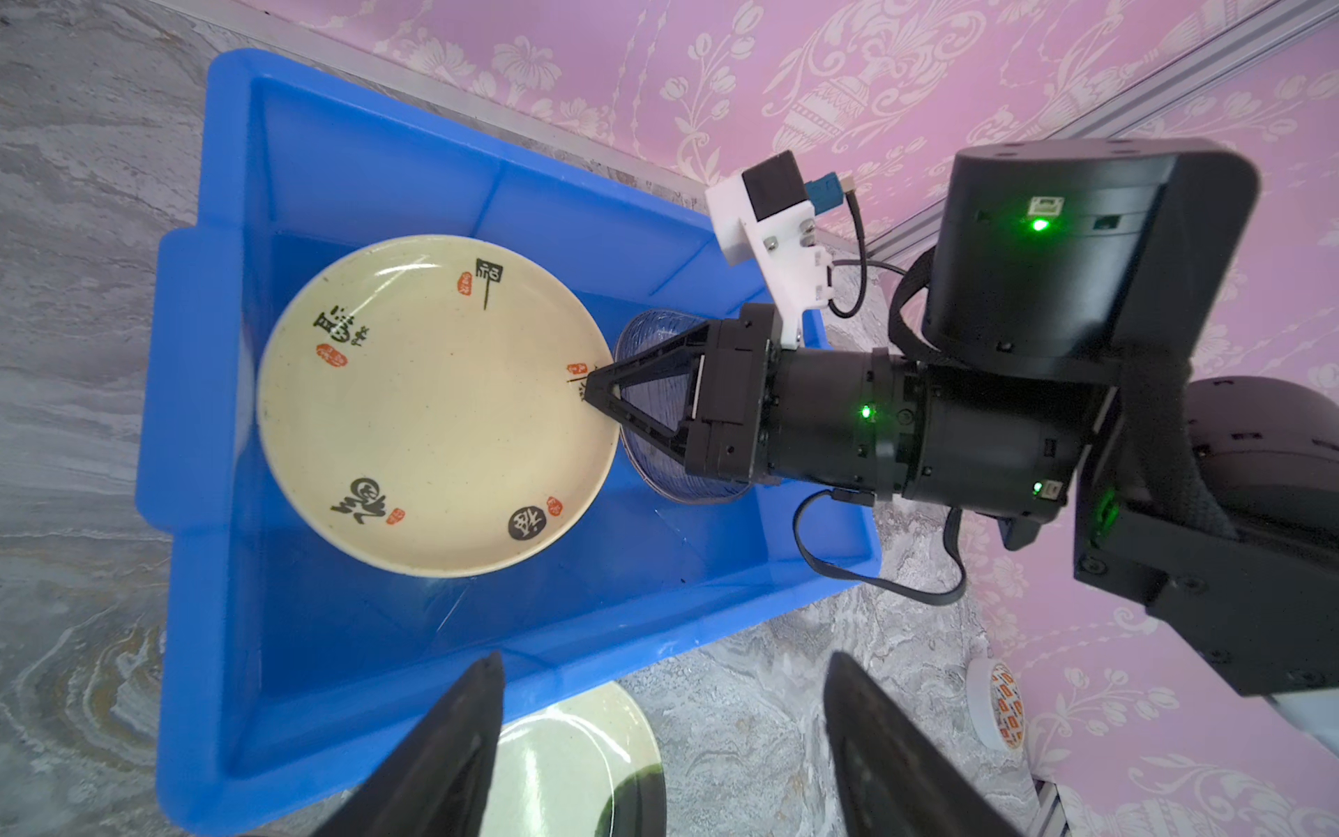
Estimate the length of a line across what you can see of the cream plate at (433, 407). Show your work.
Real span ≈ 15.2 cm
Edge pixels: (418, 236), (453, 577)
Apparent span = √((453 - 418)² + (577 - 236)²) = 343 px
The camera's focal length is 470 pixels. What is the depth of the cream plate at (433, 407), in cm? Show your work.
Distance from the camera = focal length · real span / apparent span = 470 · 15.2 / 343 = 20.8 cm
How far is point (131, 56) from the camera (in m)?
0.23
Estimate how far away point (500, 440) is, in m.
0.24
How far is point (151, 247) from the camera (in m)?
0.22
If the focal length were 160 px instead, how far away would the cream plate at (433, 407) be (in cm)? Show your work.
Distance from the camera = focal length · real span / apparent span = 160 · 15.2 / 343 = 7.1 cm
